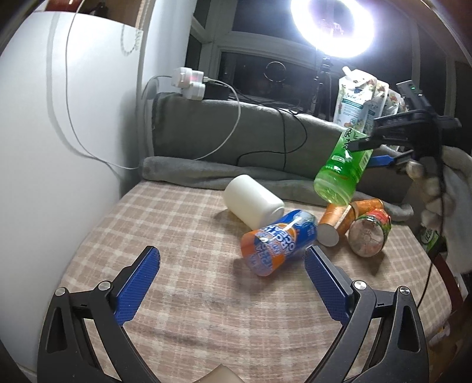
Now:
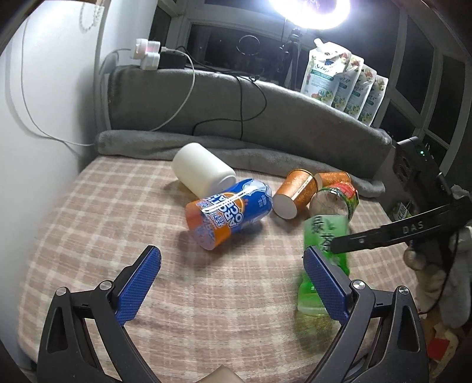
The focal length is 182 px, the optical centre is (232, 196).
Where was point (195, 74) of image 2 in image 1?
[240, 106]
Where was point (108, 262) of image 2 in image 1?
[163, 286]
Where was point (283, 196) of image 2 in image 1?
[327, 226]
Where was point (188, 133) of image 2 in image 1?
[232, 163]
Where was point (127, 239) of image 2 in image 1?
[182, 265]
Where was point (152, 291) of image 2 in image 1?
[210, 314]
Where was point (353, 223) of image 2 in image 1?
[386, 248]
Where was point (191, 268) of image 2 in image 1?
[247, 293]
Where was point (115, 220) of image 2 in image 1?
[167, 245]
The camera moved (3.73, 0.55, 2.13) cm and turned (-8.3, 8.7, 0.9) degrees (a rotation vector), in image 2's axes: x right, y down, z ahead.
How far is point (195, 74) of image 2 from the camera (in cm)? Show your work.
In image 1: (240, 106)
Lens distortion: too large to triangulate
Depth ≈ 31.2 cm
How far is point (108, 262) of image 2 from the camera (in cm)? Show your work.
In image 1: (163, 286)
Lens distortion: too large to triangulate
Depth ≈ 17.6 cm
